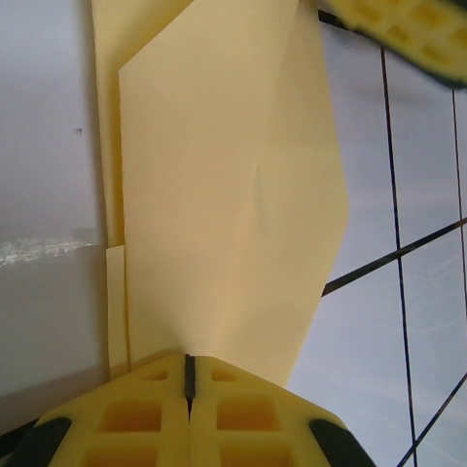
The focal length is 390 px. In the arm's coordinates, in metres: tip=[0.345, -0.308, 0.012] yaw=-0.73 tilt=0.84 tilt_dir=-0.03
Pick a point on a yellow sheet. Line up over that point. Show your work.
Yellow sheet: pixel (236, 209)
Where the gripper would land: (178, 371)
Error right in the image ≈ 0.019 m
Error up in the image ≈ 0.043 m
Image right, in the arm's axes = (cos(yaw), sin(yaw)) = (cos(-0.73), sin(-0.73)) = (0.745, -0.667)
Image up, in the arm's axes = (-sin(yaw), cos(yaw)) = (0.667, 0.745)
Move = error right × image right + error up × image up = 0.019 × (0.745, -0.667) + 0.043 × (0.667, 0.745) = (0.043, 0.019) m
Target = tip + move = (0.345, -0.308) + (0.043, 0.019) = (0.388, -0.289) m
Length of the move = √(0.043² + 0.019²) = 0.047 m
Lined up before the move (within 0.02 m)? 0.047 ≥ 0.02, so no
